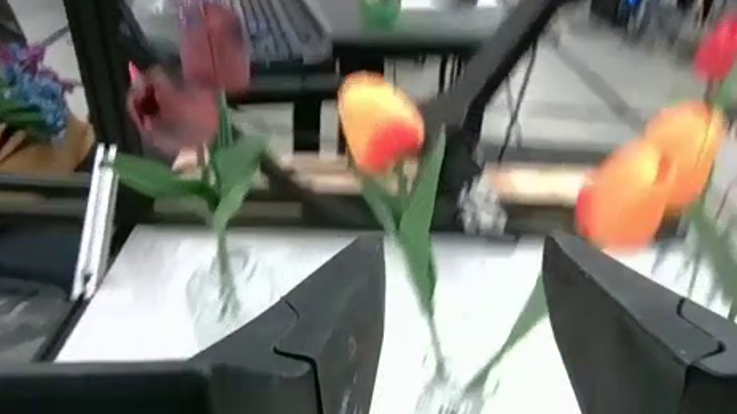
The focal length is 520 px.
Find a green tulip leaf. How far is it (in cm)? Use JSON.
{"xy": [148, 175], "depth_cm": 28.6}
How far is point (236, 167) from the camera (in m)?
0.294
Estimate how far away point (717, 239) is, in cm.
27.8
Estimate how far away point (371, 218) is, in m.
0.641
